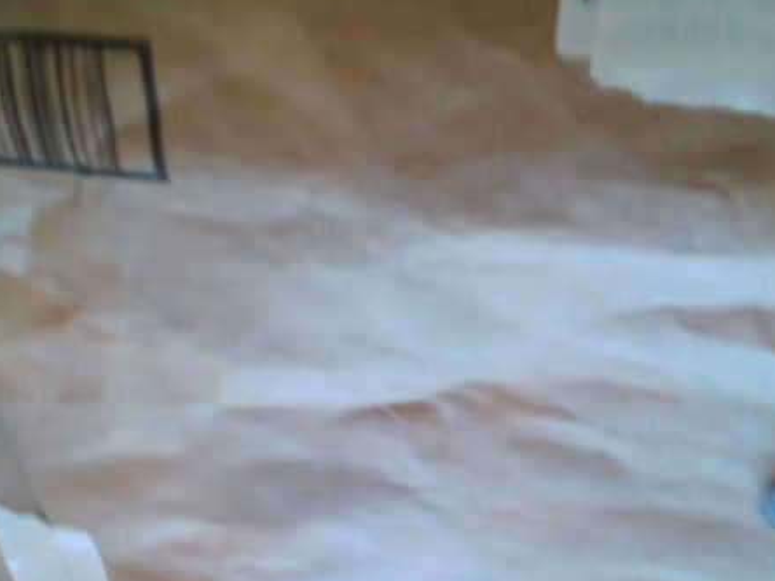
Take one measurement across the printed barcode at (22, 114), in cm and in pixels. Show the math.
Physical size ~ 3.7 cm
Edges: (19, 165), (28, 31)
Size in the image = sqrt((28 - 19)**2 + (165 - 31)**2) = 134 px
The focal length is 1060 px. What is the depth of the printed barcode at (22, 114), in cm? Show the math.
Depth = focal length * physical size / size in the image = 1060 * 3.7 / 134 = 29.3 cm
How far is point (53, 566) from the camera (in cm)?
44.7
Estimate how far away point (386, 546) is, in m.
0.387
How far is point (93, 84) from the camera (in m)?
0.267
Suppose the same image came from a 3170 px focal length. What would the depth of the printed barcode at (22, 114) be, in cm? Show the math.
Depth = focal length * physical size / size in the image = 3170 * 3.7 / 134 = 87.5 cm
